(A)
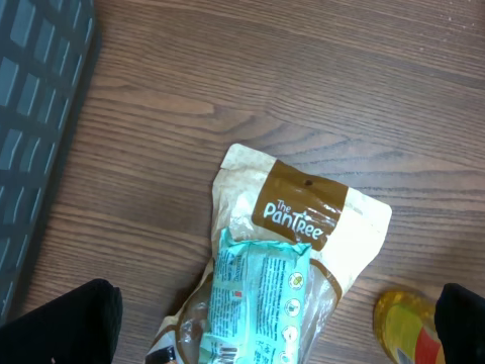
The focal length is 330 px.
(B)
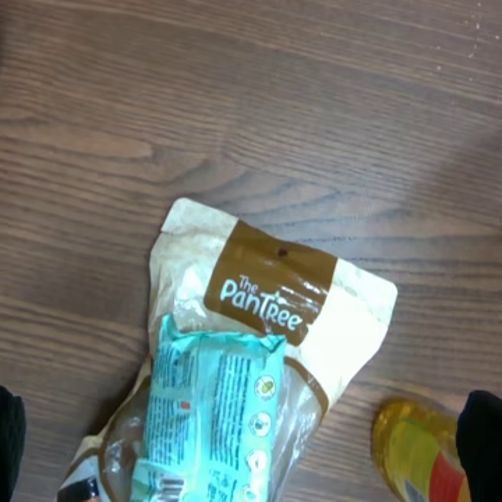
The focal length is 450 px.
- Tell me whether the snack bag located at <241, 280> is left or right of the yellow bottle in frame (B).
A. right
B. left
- B. left
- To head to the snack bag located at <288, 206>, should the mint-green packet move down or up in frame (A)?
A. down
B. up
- B. up
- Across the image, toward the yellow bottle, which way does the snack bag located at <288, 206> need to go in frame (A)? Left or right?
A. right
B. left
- A. right
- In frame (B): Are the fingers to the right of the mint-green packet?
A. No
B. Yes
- B. Yes
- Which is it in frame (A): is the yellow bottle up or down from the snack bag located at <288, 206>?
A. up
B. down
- B. down
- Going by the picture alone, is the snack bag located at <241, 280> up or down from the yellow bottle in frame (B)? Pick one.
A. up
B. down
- A. up
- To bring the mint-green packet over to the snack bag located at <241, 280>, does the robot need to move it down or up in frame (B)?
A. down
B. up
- B. up
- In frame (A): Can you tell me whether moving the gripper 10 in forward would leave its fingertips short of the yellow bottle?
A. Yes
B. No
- B. No
